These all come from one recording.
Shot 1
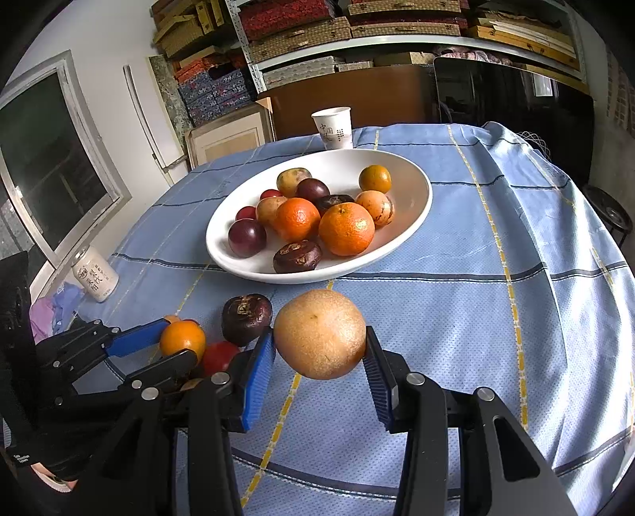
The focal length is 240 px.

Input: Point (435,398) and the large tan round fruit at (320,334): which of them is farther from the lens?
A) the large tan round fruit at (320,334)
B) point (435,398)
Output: A
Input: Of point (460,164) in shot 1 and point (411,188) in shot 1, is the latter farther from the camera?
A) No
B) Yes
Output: A
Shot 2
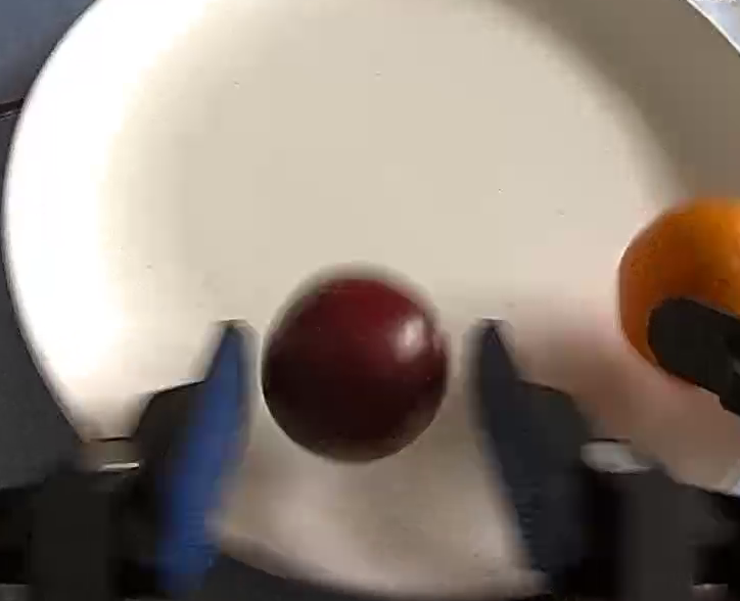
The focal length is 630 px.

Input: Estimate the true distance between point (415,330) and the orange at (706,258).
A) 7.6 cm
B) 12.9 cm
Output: A
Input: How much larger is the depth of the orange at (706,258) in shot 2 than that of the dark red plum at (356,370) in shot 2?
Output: 2.2 cm
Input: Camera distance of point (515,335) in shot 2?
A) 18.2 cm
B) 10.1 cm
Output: A
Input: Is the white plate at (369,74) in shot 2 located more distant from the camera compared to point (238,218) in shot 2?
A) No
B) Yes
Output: B
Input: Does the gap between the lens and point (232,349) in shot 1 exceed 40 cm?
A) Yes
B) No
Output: B
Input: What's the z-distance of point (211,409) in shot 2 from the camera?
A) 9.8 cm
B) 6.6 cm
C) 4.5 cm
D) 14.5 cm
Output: A
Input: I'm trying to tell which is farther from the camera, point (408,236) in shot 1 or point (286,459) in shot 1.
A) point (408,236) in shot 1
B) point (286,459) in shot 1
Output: A
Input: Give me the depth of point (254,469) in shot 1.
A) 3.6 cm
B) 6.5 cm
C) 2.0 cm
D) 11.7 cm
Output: D
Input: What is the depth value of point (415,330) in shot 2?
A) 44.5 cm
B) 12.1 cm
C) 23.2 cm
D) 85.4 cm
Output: B
